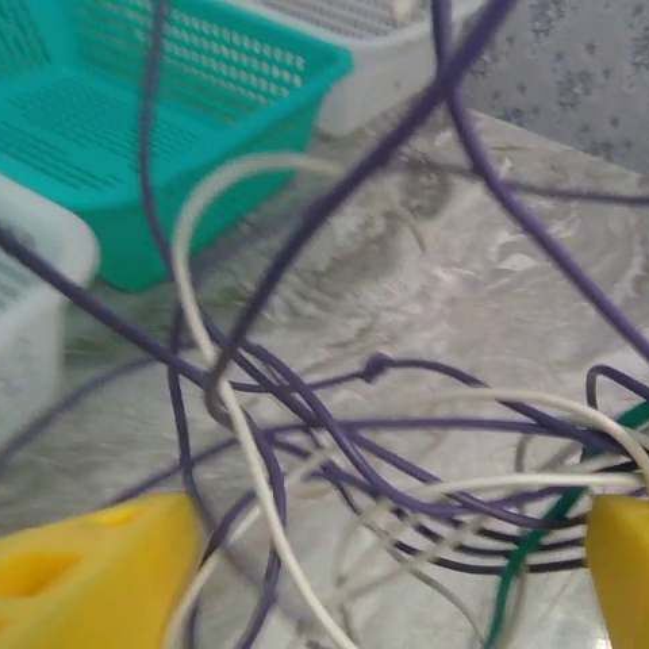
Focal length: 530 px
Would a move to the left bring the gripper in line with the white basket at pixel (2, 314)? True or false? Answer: True
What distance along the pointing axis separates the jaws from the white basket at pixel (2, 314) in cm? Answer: 11.3 cm
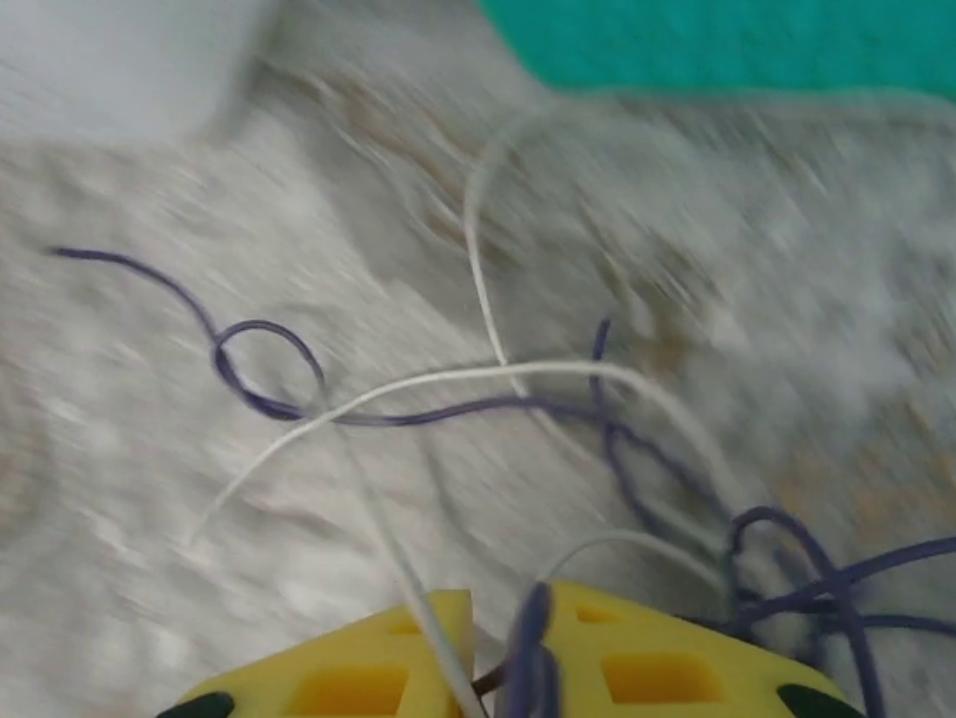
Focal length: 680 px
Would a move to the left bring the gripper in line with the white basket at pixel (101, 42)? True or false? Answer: True
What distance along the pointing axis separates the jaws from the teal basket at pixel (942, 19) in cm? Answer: 5.8 cm
